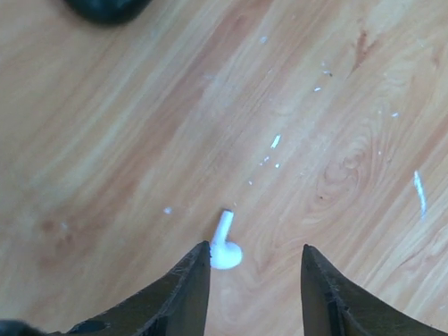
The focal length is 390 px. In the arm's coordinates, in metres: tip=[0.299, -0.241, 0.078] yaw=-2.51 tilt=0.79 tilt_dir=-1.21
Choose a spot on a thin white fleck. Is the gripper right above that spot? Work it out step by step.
Thin white fleck: at (417, 176)
Going straight down, the gripper lands at: (223, 222)
Gap right in the image: about 0.128 m
Gap up in the image: about 0.026 m
Image right, in the arm's axes = (cos(yaw), sin(yaw)) = (cos(-2.51), sin(-2.51)) = (-0.807, -0.590)
Image up, in the arm's axes = (-sin(yaw), cos(yaw)) = (0.590, -0.807)
Move = gap right * image right + gap up * image up = 0.128 * (-0.807, -0.590) + 0.026 * (0.590, -0.807) = (-0.088, -0.097) m
Target = tip + move = (0.299, -0.241) + (-0.088, -0.097) = (0.211, -0.338) m
Length of the move = sqrt((-0.088)^2 + (-0.097)^2) = 0.131 m
Lined up (within 0.02 m)? 0.131 >= 0.02, so no
